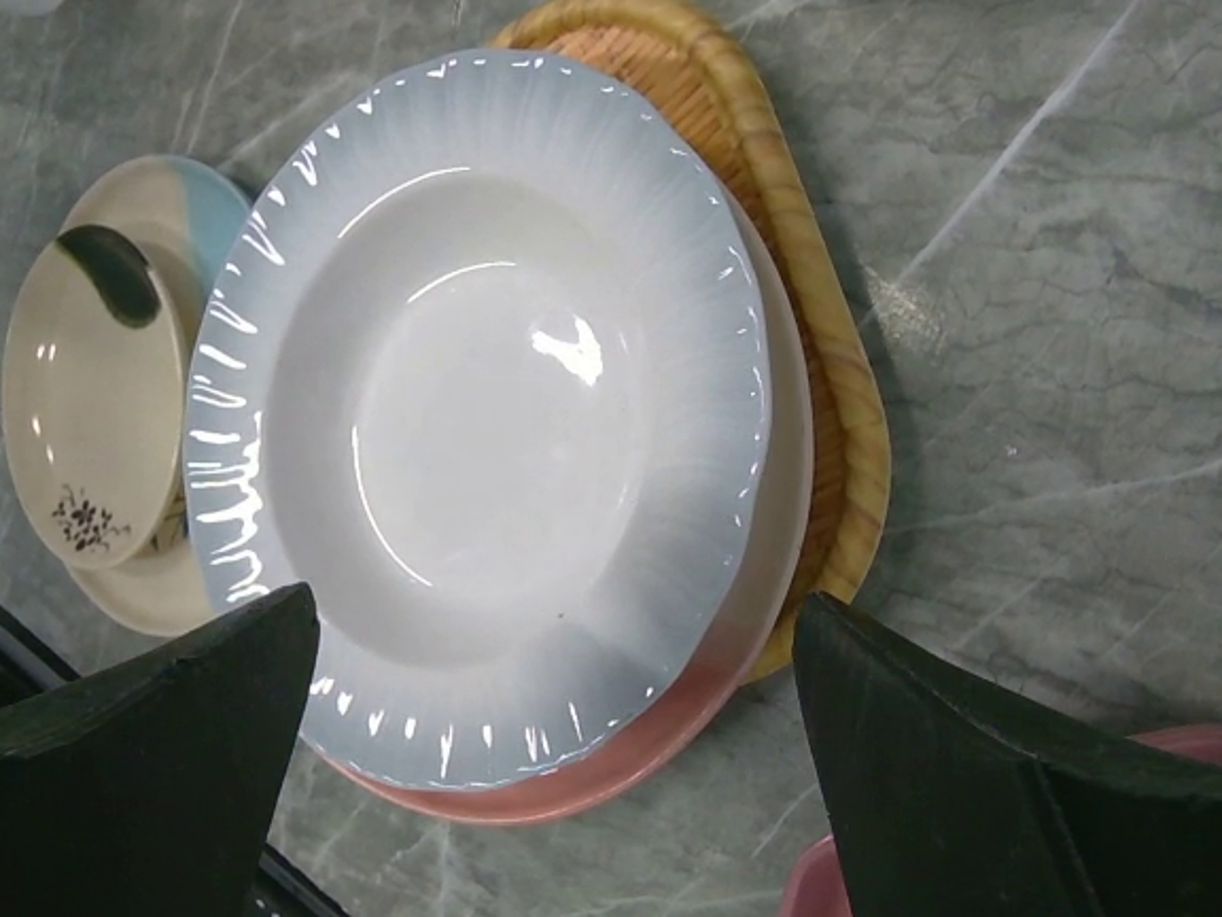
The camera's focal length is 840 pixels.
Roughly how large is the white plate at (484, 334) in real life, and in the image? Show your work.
Real span ≈ 17.7 cm
Edges: (477, 52), (477, 786)
Span in pixels = 786 - 52 = 734 px
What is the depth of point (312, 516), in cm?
24.6
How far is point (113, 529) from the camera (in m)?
0.379
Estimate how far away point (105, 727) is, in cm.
8.5
